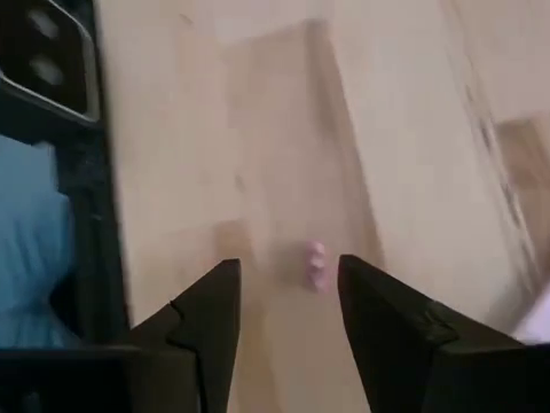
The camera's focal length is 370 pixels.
1. Estimate depth: pixel (476,273). Give it in centimetres.
~11.5 centimeters.
2. Estimate depth: pixel (363,51). Give it in centimetres.
~13.4 centimeters.
3. Estimate depth: pixel (266,154). Give it in centimetres.
~13.5 centimeters.
4. Estimate depth: pixel (409,204). Give it in centimetres.
~12.2 centimeters.
5. Estimate depth: pixel (81,108). Give it in centimetres.
~13.4 centimeters.
6. Estimate depth: pixel (519,223). Give it in centimetres.
~11.5 centimeters.
7. distance camera pixel (262,96)
Give it in centimetres.
~13.8 centimeters.
8. What's the as-the-crow-flies distance from pixel (266,154) to pixel (519,223)? Give it in centimetres.
~8.3 centimeters.
